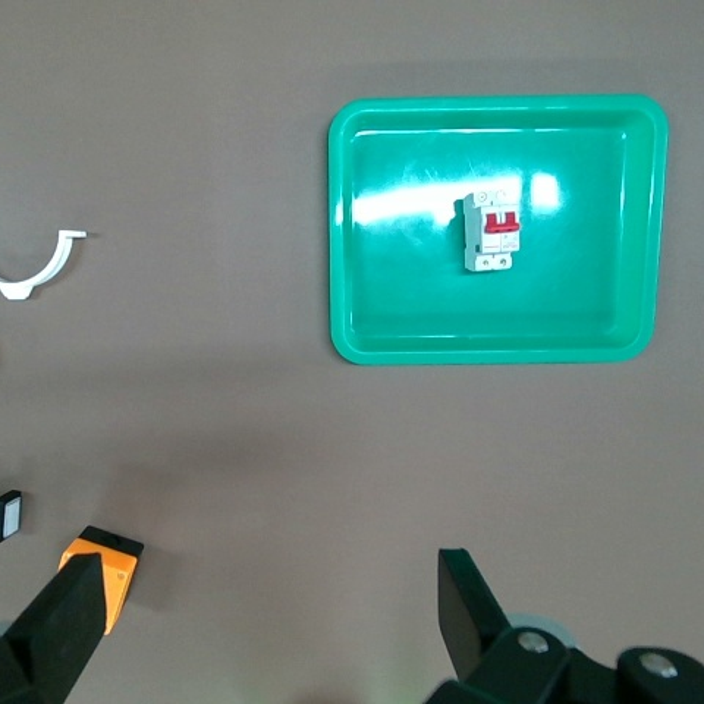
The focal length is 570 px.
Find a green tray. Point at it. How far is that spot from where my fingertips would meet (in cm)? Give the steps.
Where the fingertips would meet: pixel (271, 561), depth ≈ 16.4 cm
Green tray: pixel (584, 157), depth ≈ 58.0 cm
Forward = object depth - fingertip depth = 58.0 - 16.4 = 41.6 cm
Right of the fingertips ≈ 29.5 cm
Down from the fingertips ≈ -26.2 cm
Distance = √(forward² + right² + down²) = √(41.6² + 29.5² + (-26.2)²) = 57.3 cm
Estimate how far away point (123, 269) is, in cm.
60.6
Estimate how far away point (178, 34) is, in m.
0.57
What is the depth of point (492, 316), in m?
0.61
